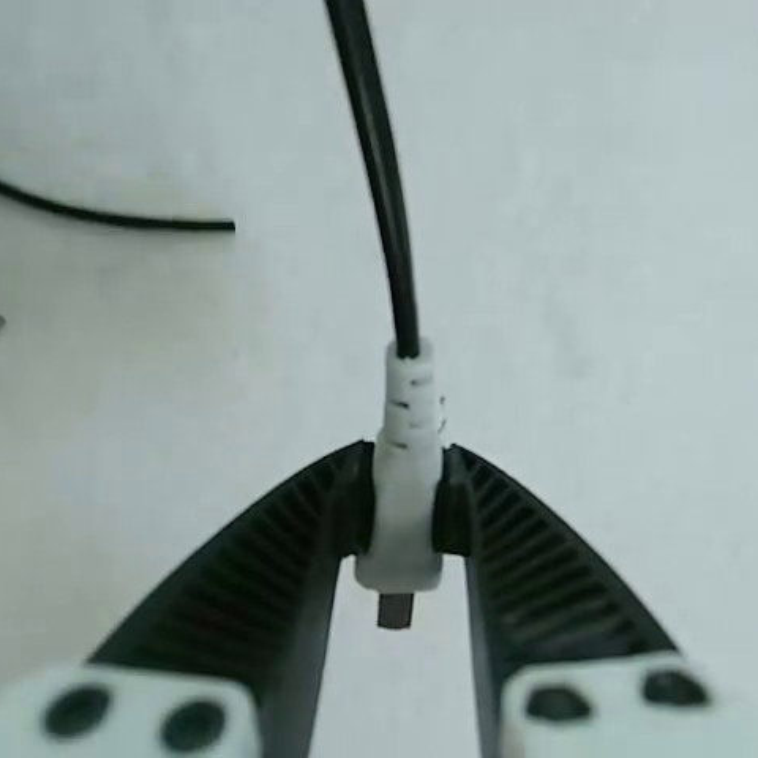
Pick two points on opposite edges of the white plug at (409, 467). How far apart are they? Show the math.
Actual size ≈ 1.2 cm
Edges: (373, 467), (441, 467)
Size in pixels = 441 − 373 = 68 px
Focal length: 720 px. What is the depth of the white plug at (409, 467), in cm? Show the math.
Distance from the camera = focal length × actual size ÷ size in pixels = 720 × 1.2 ÷ 68 = 12.7 cm
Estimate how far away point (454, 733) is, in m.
0.222
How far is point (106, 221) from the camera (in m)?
0.201
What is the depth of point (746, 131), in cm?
25.6
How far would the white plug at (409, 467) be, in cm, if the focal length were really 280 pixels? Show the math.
Distance from the camera = focal length × actual size ÷ size in pixels = 280 × 1.2 ÷ 68 = 4.9 cm
